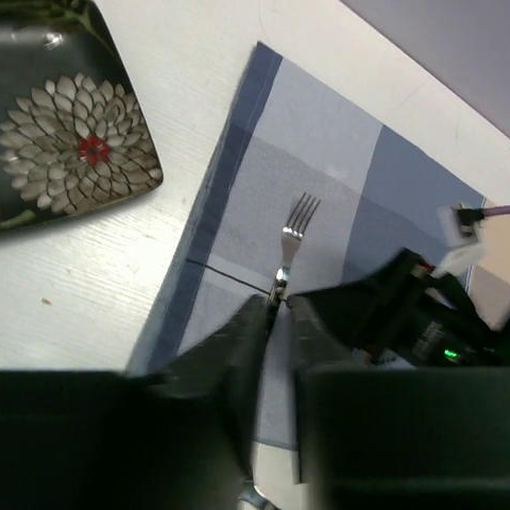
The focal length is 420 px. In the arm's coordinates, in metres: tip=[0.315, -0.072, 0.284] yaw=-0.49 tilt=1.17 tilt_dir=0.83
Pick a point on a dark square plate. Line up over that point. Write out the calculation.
Dark square plate: pixel (57, 143)
Going straight down, the gripper lands at: (137, 332)
Error right in the picture ≈ -0.083 m
Error up in the picture ≈ 0.160 m
Picture right, in the arm's axes = (cos(yaw), sin(yaw)) = (cos(-0.49), sin(-0.49)) = (0.882, -0.471)
Picture up, in the arm's axes = (-sin(yaw), cos(yaw)) = (0.471, 0.882)
Move = error right × picture right + error up × picture up = -0.083 × (0.882, -0.471) + 0.160 × (0.471, 0.882) = (0.002, 0.180) m
Goal = tip + move = (0.315, -0.072) + (0.002, 0.180) = (0.317, 0.108) m
Distance to move = √(0.002² + 0.180²) = 0.180 m
Lined up before the move (within 0.02 m)? 0.180 ≥ 0.02, so no
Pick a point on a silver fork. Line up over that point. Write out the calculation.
Silver fork: pixel (305, 207)
Going straight down, the gripper lands at: (137, 332)
Error right in the picture ≈ 0.168 m
Error up in the picture ≈ 0.143 m
Picture right, in the arm's axes = (cos(yaw), sin(yaw)) = (cos(-0.49), sin(-0.49)) = (0.882, -0.471)
Picture up, in the arm's axes = (-sin(yaw), cos(yaw)) = (0.471, 0.882)
Move = error right × picture right + error up × picture up = 0.168 × (0.882, -0.471) + 0.143 × (0.471, 0.882) = (0.216, 0.047) m
Goal = tip + move = (0.315, -0.072) + (0.216, 0.047) = (0.531, -0.025) m
Distance to move = √(0.216² + 0.047²) = 0.221 m
Lined up before the move (within 0.02 m)? 0.221 ≥ 0.02, so no
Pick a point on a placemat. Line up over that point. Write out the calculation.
Placemat: pixel (295, 138)
Going straight down, the gripper lands at: (137, 332)
Error right in the picture ≈ 0.154 m
Error up in the picture ≈ 0.224 m
Picture right, in the arm's axes = (cos(yaw), sin(yaw)) = (cos(-0.49), sin(-0.49)) = (0.882, -0.471)
Picture up, in the arm's axes = (-sin(yaw), cos(yaw)) = (0.471, 0.882)
Move = error right × picture right + error up × picture up = 0.154 × (0.882, -0.471) + 0.224 × (0.471, 0.882) = (0.241, 0.125) m
Goal = tip + move = (0.315, -0.072) + (0.241, 0.125) = (0.556, 0.053) m
Distance to move = √(0.241² + 0.125²) = 0.271 m
Lined up before the move (within 0.02 m)? 0.271 ≥ 0.02, so no
